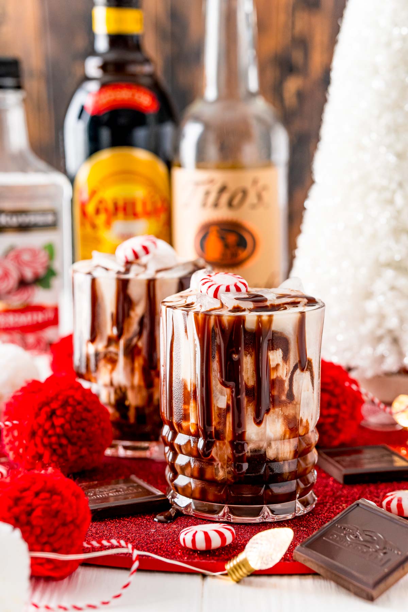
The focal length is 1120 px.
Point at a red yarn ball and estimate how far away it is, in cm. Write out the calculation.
Location: (338, 407)
Edge pixels: (336, 364), (339, 445)
Size in pixels = √((339 − 336)² + (445 − 364)²) = 81 px
True size ≈ 4.5 cm
Depth = focal length × true size / size in pixels = 1120 × 4.5 / 81 = 62.2 cm
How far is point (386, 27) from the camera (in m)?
0.661
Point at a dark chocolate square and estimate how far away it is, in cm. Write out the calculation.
Location: (123, 497)
Edge pixels: (85, 494), (167, 500)
Size in pixels = √((167 − 85)² + (500 − 494)²) = 82 px
True size ≈ 4.0 cm
Depth = focal length × true size / size in pixels = 1120 × 4.0 / 82 = 54.6 cm
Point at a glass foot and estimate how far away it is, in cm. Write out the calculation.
Location: (243, 510)
Edge pixels: (173, 506), (310, 510)
Size in pixels = √((310 − 173)² + (510 − 506)²) = 137 px
True size ≈ 6.6 cm
Depth = focal length × true size / size in pixels = 1120 × 6.6 / 137 = 54.0 cm
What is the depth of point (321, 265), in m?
0.701
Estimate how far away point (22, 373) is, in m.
0.687
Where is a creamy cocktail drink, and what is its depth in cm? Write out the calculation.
Location: (241, 397)
Edge pixels: (235, 276), (244, 521)
Size in pixels = √((244 − 235)² + (521 − 276)²) = 245 px
True size ≈ 11.5 cm
Depth = focal length × true size / size in pixels = 1120 × 11.5 / 245 = 52.6 cm
